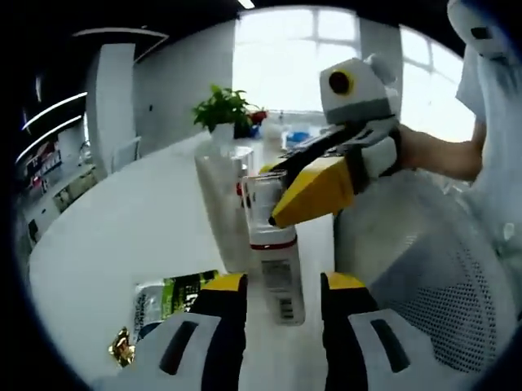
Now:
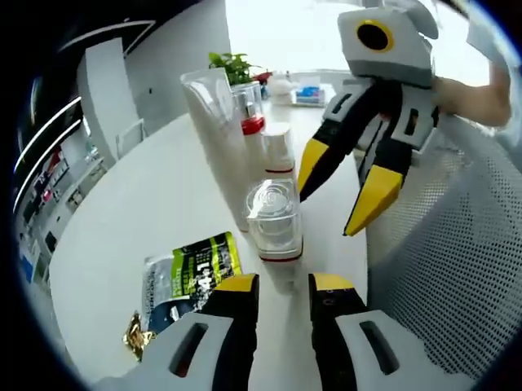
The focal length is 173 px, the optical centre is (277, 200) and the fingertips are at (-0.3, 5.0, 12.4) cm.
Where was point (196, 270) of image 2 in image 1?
[186, 299]
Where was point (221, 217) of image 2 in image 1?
[209, 255]
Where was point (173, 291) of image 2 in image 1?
[163, 314]
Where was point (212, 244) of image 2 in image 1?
[201, 279]
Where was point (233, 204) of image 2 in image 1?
[221, 243]
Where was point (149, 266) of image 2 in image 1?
[140, 289]
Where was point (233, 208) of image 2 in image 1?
[221, 247]
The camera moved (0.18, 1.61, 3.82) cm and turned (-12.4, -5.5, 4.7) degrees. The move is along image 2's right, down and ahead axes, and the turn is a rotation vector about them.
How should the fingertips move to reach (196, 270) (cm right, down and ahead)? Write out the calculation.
Match in image 1: (186, 299)
Lens distortion: too large to triangulate
Depth by eye ≈ 18.1 cm
Right of the camera ≈ -9.8 cm
Down from the camera ≈ 8.6 cm
Offset = (right, down, depth) - fingertips = (-9.8, 8.6, 18.1) - (-0.3, 5.0, 12.4) = (-9.5, 3.6, 5.7) cm
Would the fingertips close on that exact spot? no
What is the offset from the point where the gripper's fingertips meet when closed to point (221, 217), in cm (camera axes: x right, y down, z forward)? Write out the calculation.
Match in image 1: (209, 255)
Lens distortion: too large to triangulate
Depth by eye ≈ 24.6 cm
Right of the camera ≈ -8.3 cm
Down from the camera ≈ 2.5 cm
Offset = (right, down, depth) - fingertips = (-8.3, 2.5, 24.6) - (-0.3, 5.0, 12.4) = (-8.0, -2.5, 12.2) cm
Would the fingertips close on that exact spot? no
